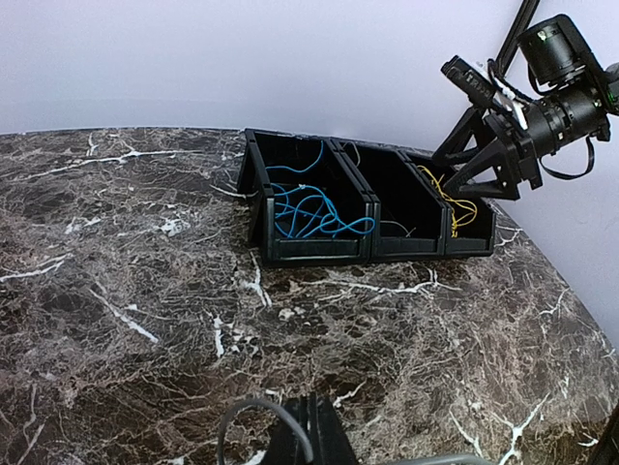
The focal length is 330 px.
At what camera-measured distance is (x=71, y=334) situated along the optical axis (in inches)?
8.85

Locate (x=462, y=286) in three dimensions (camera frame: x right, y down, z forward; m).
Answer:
(0.226, 0.073, 0.424)

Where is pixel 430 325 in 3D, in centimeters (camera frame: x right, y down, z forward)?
(14.9, 10.5, 35.4)

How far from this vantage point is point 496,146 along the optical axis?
0.266 metres

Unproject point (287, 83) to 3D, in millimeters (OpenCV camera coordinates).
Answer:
(-25, -276, 571)

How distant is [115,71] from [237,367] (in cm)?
47.6

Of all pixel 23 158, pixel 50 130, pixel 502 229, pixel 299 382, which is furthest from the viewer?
pixel 502 229

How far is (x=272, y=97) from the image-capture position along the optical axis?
0.580 m

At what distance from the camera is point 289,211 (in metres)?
0.405

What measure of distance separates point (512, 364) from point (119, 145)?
620 millimetres

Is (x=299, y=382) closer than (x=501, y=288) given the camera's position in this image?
Yes

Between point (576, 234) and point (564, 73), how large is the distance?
20.30 inches

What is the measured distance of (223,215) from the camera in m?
0.390

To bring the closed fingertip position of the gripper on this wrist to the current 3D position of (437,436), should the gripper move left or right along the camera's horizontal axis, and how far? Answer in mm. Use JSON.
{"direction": "right", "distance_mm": 124}

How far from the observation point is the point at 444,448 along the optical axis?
9.55 inches

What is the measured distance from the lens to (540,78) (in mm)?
258

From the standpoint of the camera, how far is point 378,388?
10.92 inches

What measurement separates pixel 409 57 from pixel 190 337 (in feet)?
2.180

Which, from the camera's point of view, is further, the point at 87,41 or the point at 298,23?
the point at 298,23

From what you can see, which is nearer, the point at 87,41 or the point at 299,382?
the point at 299,382

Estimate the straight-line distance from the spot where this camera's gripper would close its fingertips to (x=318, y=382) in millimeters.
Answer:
191

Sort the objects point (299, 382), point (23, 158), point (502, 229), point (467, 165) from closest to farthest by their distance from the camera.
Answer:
point (299, 382), point (467, 165), point (23, 158), point (502, 229)

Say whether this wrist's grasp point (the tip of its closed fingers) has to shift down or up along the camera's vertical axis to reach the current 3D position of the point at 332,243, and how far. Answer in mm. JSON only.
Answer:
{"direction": "up", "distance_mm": 44}

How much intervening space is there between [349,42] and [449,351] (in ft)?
1.776

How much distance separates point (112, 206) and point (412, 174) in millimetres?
394

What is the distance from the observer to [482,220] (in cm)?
46.0

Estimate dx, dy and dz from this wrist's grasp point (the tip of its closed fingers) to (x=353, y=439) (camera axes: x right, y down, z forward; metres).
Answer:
(0.040, 0.114, 0.143)
